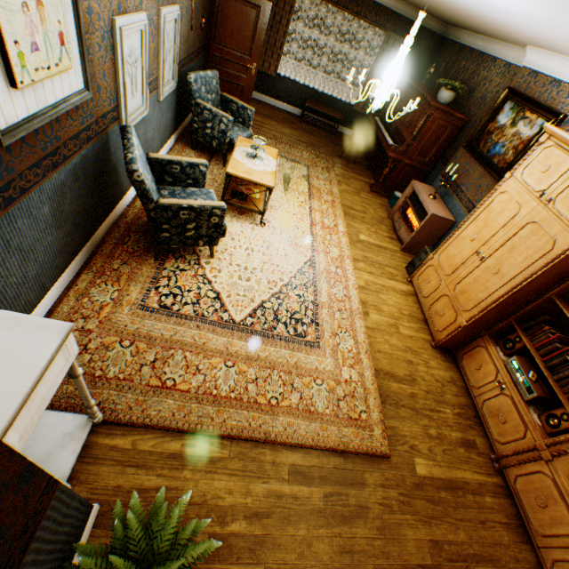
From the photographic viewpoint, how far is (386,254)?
5.25m

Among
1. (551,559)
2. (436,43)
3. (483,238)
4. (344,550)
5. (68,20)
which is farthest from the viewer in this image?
(436,43)

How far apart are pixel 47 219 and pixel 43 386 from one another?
5.64 ft

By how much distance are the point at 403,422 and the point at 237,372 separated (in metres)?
1.89

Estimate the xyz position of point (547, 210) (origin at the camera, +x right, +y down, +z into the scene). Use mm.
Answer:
(2772, -783, 3002)

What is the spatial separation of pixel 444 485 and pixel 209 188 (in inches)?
195

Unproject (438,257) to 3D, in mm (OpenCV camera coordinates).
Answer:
(2368, -416, 4367)

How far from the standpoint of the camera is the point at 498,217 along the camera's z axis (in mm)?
3543

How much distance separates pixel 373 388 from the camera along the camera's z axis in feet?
10.5

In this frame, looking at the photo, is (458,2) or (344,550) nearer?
(344,550)

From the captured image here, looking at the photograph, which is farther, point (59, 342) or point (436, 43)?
point (436, 43)

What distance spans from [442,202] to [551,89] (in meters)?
1.98

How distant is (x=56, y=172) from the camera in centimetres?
229

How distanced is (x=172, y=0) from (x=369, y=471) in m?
5.93

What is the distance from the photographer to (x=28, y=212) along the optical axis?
2100 mm

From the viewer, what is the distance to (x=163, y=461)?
7.22ft

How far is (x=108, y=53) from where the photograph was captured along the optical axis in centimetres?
258

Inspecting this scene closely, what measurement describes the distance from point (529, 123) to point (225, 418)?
5.58m

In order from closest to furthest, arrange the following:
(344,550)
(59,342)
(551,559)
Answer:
(59,342) → (344,550) → (551,559)

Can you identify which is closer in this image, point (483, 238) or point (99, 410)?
point (99, 410)

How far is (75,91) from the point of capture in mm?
2148

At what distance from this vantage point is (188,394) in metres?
2.54

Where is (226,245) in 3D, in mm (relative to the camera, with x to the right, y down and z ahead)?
(-809, -537, 3951)
